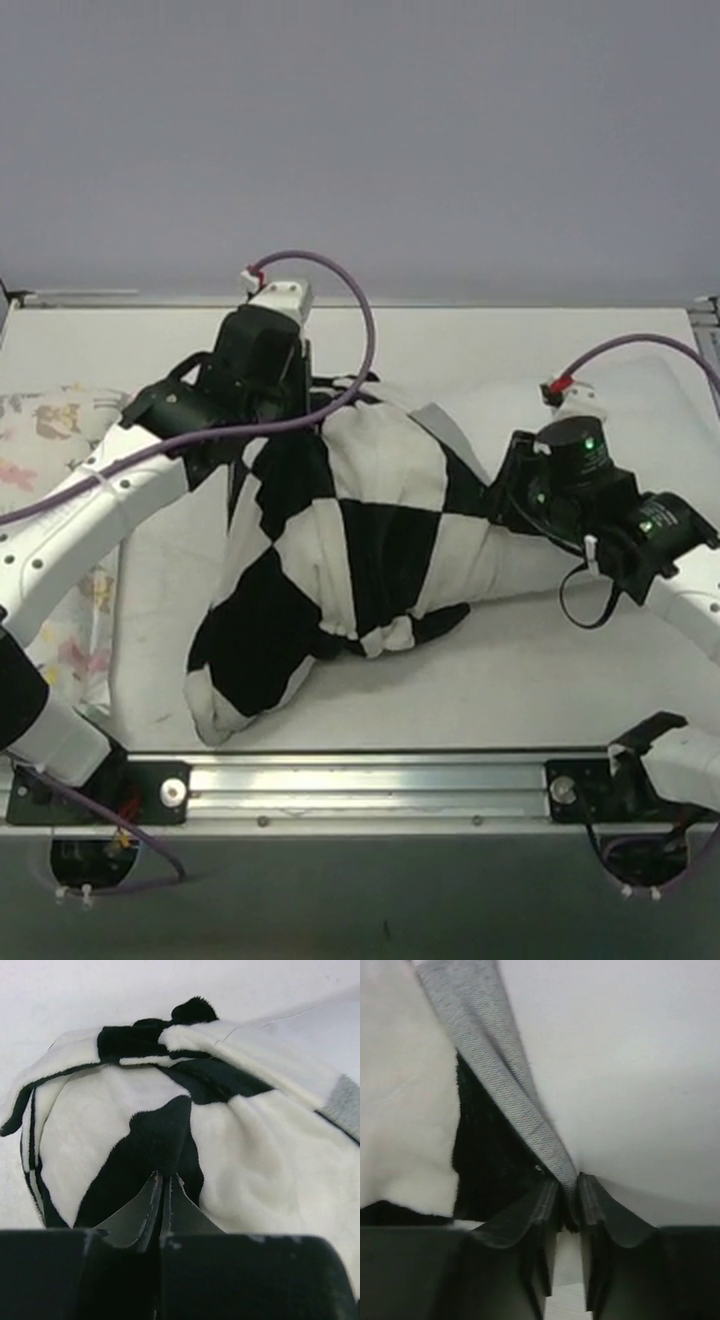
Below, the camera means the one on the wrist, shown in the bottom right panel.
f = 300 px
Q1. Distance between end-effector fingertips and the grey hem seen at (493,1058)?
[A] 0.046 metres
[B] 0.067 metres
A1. B

